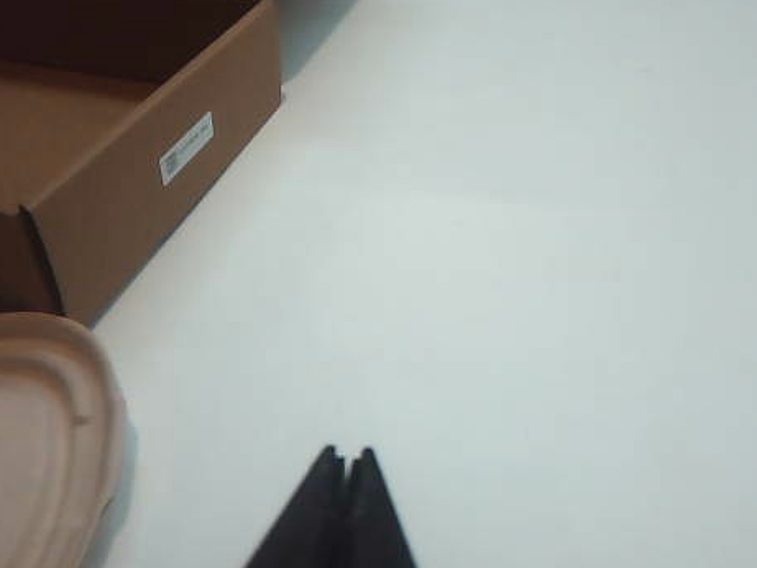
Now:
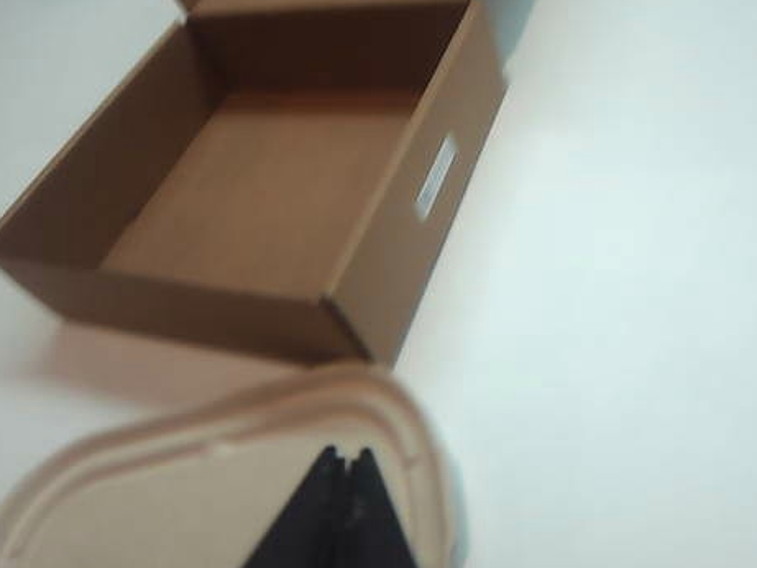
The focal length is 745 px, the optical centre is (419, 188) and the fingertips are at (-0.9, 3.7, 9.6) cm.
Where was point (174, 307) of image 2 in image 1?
out of view
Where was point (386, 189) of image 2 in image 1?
[129, 127]
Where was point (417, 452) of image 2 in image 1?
[91, 411]
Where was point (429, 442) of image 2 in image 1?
[107, 399]
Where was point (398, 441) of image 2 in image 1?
[71, 400]
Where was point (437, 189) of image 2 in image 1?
[186, 160]
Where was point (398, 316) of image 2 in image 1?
[110, 278]
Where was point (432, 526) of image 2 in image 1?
[89, 485]
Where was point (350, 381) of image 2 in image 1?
[32, 334]
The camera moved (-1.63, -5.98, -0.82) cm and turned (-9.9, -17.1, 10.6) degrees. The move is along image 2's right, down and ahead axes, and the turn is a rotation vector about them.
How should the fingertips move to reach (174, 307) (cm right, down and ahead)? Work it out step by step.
In image 1: out of view, so can't triangulate
Depth: about 32.7 cm
Right of the camera = (x - centre x) * depth / focal length = (174 - 419) * 32.7 / 745 = -10.8 cm
Down from the camera = (y - centre y) * depth / focal length = (307 - 188) * 32.7 / 745 = 5.2 cm
From the fingertips = (right, down, depth) - fingertips = (-10.8, 5.2, 32.7) - (-0.9, 3.7, 9.6) = (-9.9, 1.5, 23.1) cm
If I closed now, would that point be between the fingertips? no
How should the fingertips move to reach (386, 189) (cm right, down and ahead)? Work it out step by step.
In image 1: (129, 127)
Lens distortion: small
With the camera's turn undone = (129, 127) rotated by (9.9, 17.1, -10.6) degrees = (343, 36)
Shift in y = 36 - 189 = -153 px
Pixels from centre = 36 - 188 = -152 px
Depth = (focal length * move down - pixels from centre * move ahead) / shift = (745 * (-5.98) - (-152) * (-0.82)) / (-153) = (-4455.1 - 124.64) / (-153) = -4579.74 / (-153) = 29.9 cm
Right of the camera = (x - centre x) * depth / focal length = (386 - 419) * 29.9 / 745 = -1.3 cm
Down from the camera = (y - centre y) * depth / focal length = (189 - 188) * 29.9 / 745 = 0.0 cm
From the fingertips = (right, down, depth) - fingertips = (-1.3, 0.0, 29.9) - (-0.9, 3.7, 9.6) = (-0.4, -3.7, 20.3) cm
If I closed now, would that point be between the fingertips? no
